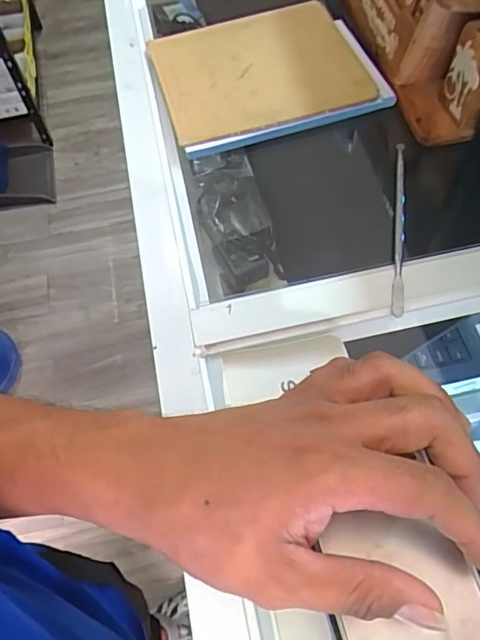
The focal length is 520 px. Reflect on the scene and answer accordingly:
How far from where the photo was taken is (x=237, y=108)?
0.394 meters

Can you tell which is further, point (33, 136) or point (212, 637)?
point (33, 136)

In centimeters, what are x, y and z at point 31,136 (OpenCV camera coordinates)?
(-70.6, -61.9, 175.9)

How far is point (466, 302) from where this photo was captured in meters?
0.319

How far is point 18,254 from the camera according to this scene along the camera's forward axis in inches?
64.85

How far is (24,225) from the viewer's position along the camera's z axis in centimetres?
167.7

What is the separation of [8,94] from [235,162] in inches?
52.22

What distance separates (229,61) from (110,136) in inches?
64.48

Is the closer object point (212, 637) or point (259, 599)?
point (259, 599)

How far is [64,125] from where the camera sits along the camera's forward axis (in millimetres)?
1962

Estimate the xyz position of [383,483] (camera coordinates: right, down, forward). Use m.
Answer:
(0.056, 0.064, 0.202)

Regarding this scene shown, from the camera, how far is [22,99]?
1.674 m

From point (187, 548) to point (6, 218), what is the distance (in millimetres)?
1698

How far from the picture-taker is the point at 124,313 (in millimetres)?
1497

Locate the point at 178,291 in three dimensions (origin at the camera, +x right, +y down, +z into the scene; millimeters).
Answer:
(-37, -17, 317)

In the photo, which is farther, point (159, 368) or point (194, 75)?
point (194, 75)

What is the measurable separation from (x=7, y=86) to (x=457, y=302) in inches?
68.71

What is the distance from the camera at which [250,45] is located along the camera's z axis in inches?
17.05

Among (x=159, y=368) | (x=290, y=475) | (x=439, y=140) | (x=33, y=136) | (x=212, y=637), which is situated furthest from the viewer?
(x=33, y=136)

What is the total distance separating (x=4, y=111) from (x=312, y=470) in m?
1.850

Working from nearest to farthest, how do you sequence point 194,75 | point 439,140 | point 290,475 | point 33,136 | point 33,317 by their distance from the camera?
point 290,475 → point 439,140 → point 194,75 → point 33,317 → point 33,136

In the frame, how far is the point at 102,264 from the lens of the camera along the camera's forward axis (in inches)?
61.67

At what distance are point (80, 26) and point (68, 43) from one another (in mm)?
155
